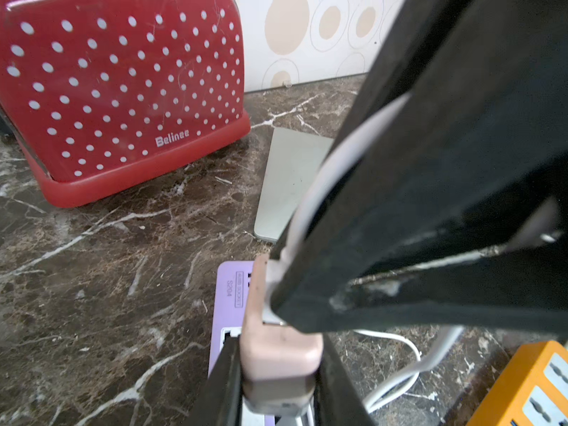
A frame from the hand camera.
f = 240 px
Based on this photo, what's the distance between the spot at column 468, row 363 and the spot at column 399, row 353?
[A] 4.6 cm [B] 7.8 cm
[B] 7.8 cm
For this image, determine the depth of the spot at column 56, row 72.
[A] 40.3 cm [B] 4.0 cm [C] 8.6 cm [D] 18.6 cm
[D] 18.6 cm
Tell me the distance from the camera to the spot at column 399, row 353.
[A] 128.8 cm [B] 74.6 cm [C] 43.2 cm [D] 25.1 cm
[D] 25.1 cm
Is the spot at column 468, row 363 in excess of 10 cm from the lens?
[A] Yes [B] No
[A] Yes
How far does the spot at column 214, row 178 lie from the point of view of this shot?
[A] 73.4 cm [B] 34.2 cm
[B] 34.2 cm
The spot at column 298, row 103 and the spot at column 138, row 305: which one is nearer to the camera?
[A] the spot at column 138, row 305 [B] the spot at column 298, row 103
[A] the spot at column 138, row 305
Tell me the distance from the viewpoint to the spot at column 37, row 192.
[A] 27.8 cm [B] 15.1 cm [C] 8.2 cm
[A] 27.8 cm
